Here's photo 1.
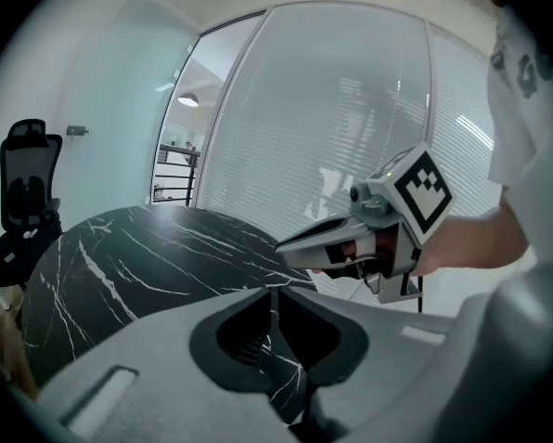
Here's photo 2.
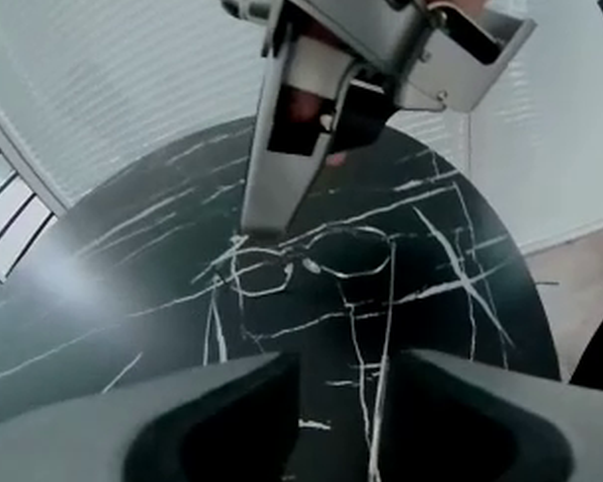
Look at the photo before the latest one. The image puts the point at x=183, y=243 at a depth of 0.388 m.
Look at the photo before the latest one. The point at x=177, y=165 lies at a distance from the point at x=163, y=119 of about 0.735 m.
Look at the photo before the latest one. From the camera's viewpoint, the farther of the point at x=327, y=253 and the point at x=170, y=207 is the point at x=170, y=207.
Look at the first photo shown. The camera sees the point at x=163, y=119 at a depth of 1.030 m.
